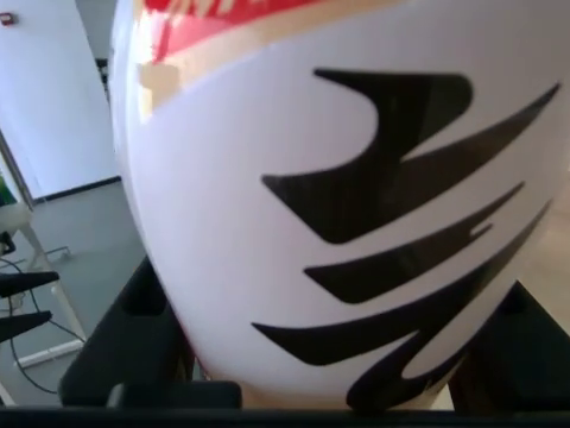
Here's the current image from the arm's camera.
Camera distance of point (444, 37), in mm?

around 45 mm

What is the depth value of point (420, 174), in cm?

around 5.0 cm

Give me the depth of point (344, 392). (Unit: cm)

around 7.0 cm

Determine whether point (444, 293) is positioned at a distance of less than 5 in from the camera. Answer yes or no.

yes

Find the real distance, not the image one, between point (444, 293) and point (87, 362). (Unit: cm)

around 6.3 cm

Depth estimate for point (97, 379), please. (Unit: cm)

around 6.7 cm

